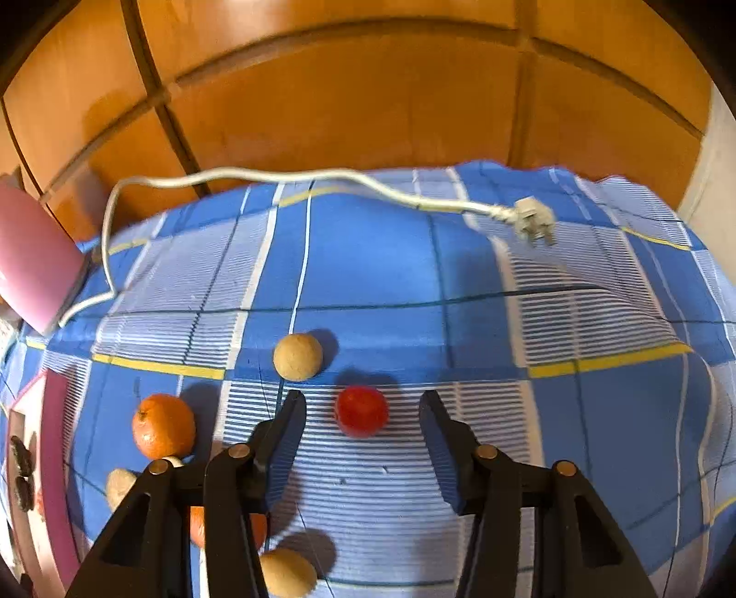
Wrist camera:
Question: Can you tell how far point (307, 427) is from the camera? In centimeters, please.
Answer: I'd estimate 13.4 centimeters.

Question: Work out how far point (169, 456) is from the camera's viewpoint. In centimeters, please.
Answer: It's 11.0 centimeters away.

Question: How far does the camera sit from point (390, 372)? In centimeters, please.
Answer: Roughly 14.5 centimeters from the viewpoint.

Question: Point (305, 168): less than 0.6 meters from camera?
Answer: yes

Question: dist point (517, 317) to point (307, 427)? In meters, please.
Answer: Close to 0.128 meters.

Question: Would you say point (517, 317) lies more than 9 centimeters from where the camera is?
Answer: yes

